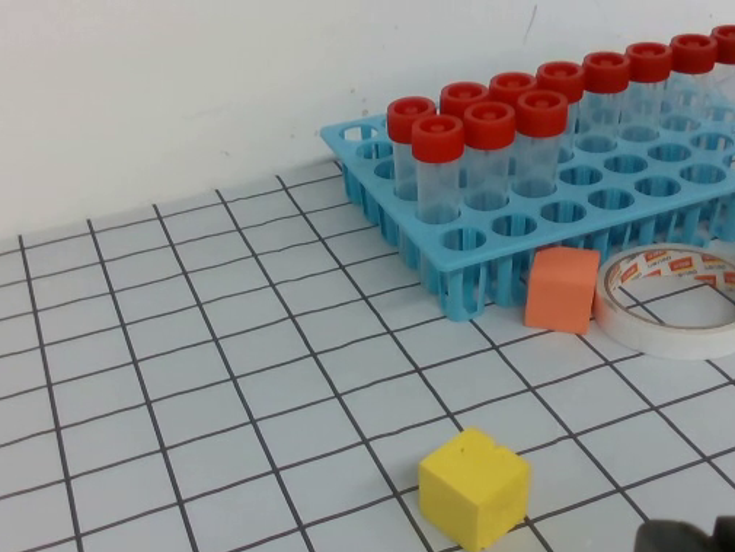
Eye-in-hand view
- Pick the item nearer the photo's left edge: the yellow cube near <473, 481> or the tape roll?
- The yellow cube
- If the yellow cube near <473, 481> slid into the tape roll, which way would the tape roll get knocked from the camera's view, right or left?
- Right
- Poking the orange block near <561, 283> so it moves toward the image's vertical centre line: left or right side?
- Right
